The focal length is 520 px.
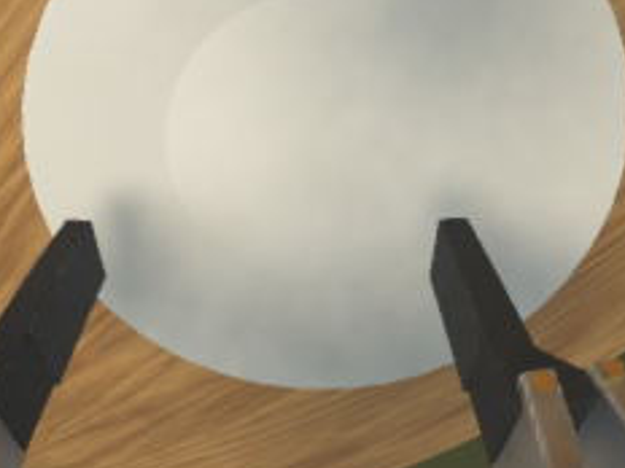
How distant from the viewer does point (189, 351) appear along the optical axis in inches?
6.97

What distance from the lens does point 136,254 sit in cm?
16.1

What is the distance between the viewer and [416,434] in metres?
0.249

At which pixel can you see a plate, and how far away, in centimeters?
(324, 103), 14.1 centimeters

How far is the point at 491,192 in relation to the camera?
0.518 ft

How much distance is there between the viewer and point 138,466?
0.903 ft

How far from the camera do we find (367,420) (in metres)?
0.240

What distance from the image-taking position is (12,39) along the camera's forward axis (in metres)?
0.131
